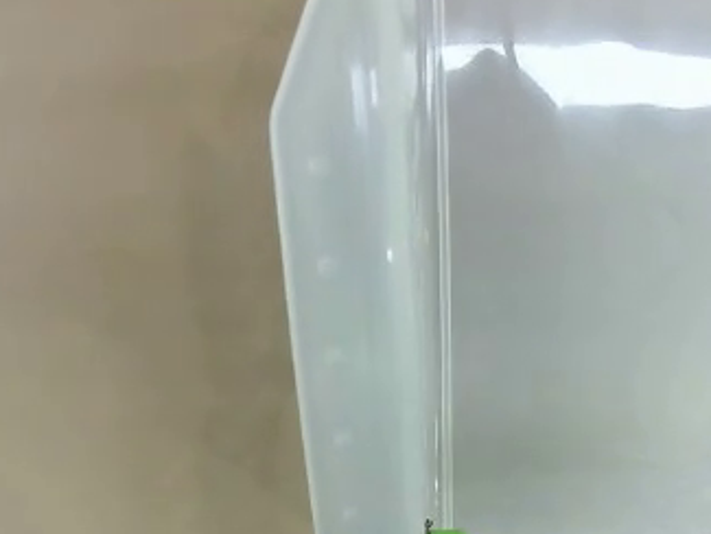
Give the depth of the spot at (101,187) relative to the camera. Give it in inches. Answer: 6.2 inches
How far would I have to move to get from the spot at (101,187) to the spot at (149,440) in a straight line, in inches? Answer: 2.3 inches
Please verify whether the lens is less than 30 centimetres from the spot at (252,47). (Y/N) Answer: Y
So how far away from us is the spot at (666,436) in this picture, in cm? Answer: 18.2 centimetres
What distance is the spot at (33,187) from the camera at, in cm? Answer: 15.6 centimetres
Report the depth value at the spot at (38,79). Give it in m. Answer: 0.150 metres
